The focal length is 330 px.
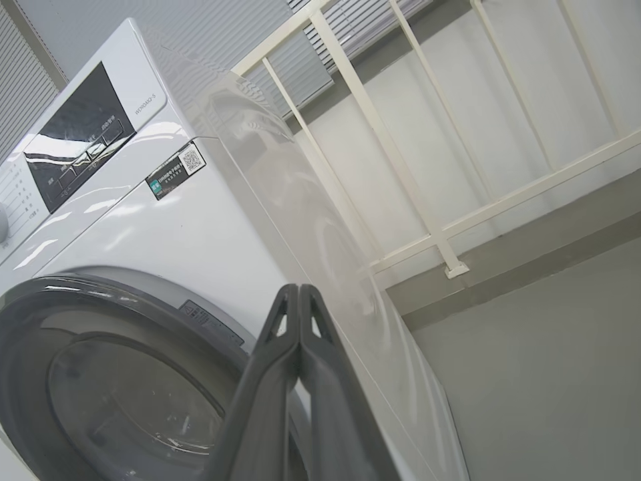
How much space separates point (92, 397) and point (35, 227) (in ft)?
0.85

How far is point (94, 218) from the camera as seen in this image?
333 millimetres

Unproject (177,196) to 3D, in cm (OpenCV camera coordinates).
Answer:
(-13.9, -4.2, 31.0)

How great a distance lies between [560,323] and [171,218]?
92.2 cm

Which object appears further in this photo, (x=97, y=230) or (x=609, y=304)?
(x=609, y=304)

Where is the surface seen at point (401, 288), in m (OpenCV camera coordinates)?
(0.288, 0.175, 1.218)

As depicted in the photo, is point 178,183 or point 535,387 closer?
point 178,183

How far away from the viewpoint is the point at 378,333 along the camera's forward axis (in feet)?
1.62

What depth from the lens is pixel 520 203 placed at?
1.06 metres

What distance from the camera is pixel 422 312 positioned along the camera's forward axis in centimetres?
107.6

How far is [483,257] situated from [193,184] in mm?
1078

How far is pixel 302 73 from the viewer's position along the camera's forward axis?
37.76 inches

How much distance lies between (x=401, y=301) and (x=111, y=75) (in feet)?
3.39

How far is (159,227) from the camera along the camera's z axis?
0.32 metres

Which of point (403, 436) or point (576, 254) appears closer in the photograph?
point (403, 436)

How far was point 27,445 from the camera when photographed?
42.8cm

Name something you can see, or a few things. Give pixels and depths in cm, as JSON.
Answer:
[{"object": "white railing", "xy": [406, 178], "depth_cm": 102.6}]

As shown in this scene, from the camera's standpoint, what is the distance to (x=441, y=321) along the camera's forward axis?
107.2 centimetres
